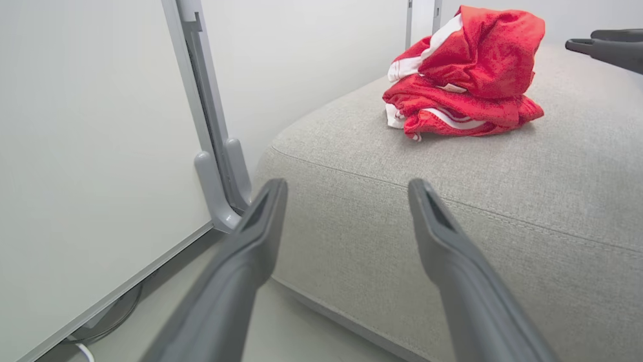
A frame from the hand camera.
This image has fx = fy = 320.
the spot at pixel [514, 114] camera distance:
13 inches.
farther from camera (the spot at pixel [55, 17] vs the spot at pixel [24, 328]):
The spot at pixel [24, 328].
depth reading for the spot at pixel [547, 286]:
10 inches.
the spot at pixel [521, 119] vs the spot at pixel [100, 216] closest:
The spot at pixel [521, 119].
